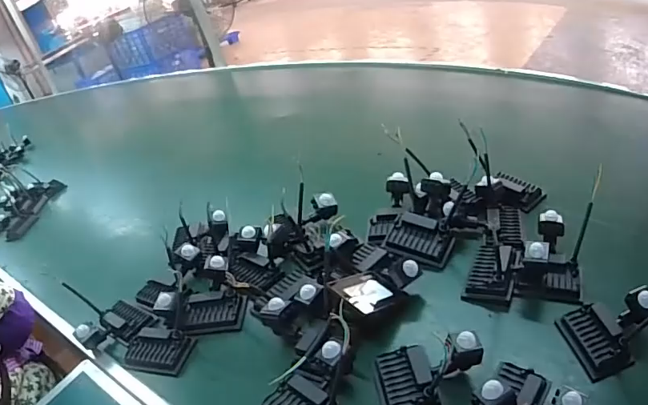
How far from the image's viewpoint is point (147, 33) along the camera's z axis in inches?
178.59

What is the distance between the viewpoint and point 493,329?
636 millimetres

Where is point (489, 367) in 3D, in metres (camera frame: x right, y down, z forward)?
(0.216, 0.191, 0.572)

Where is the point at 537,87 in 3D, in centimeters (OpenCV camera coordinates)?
(57.9, -32.8, 121.8)

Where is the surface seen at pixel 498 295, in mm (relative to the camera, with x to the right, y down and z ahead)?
(250, 116, 659)

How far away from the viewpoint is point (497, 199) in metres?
0.82

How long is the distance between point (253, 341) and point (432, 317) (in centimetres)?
26.4

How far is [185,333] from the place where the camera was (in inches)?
27.90

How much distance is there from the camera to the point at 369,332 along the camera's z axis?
68.2cm

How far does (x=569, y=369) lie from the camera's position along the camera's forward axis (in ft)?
1.79

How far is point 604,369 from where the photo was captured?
1.708 feet

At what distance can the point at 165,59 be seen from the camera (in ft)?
16.18

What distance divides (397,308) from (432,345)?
0.397ft

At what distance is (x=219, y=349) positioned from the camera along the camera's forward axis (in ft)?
2.29
